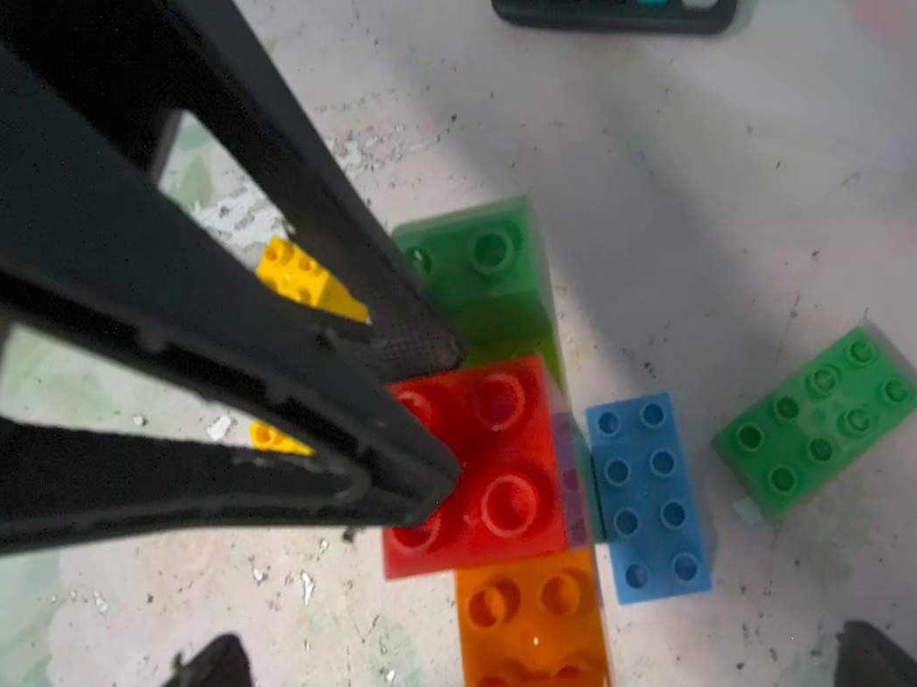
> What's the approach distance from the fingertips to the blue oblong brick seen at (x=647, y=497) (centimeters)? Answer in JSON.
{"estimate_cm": 9.7}
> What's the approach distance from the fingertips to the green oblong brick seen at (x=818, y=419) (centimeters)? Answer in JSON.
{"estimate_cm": 10.9}
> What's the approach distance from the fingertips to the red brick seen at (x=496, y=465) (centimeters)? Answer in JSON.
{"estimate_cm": 1.6}
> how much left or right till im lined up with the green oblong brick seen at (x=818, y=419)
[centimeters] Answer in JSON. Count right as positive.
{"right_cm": 10.0}
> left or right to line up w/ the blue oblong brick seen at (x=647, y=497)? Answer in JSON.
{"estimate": "right"}
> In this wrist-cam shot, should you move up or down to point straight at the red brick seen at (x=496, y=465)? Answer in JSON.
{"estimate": "up"}
